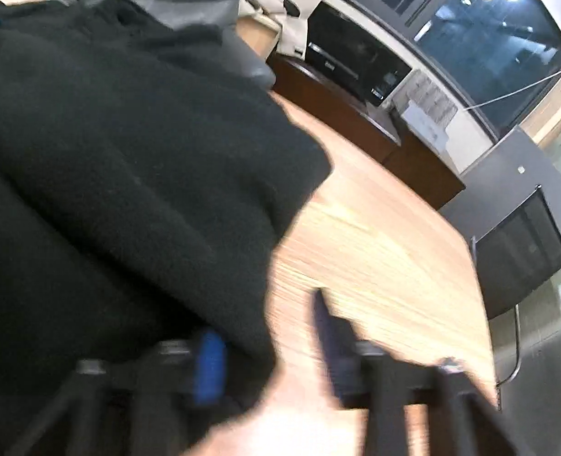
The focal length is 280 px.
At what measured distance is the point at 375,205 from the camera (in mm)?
336

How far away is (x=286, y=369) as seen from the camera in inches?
6.61

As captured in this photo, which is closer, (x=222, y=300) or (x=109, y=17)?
(x=222, y=300)

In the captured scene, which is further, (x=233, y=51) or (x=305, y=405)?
(x=233, y=51)

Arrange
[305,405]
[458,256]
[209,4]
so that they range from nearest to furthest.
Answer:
[305,405] < [458,256] < [209,4]

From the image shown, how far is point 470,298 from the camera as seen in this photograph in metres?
0.355

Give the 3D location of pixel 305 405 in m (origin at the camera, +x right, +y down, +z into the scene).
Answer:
(0.017, 0.114, 0.158)

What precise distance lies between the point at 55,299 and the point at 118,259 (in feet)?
0.123

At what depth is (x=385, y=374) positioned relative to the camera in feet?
0.216

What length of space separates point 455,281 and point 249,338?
367mm

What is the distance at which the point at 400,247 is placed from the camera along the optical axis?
12.53 inches

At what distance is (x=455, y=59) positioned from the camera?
114.9cm

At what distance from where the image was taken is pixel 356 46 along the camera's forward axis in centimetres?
95.8

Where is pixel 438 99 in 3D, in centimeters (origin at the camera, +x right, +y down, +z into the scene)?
(86.3, -69.0, 126.0)

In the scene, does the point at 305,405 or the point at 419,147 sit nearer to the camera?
the point at 305,405

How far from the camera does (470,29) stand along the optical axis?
1007 millimetres

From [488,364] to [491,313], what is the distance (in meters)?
1.007

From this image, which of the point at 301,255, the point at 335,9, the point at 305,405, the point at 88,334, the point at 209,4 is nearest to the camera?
the point at 88,334

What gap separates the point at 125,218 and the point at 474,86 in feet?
5.938

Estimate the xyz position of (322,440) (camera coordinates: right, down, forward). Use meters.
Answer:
(0.029, 0.139, 0.148)

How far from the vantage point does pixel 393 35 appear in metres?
1.144
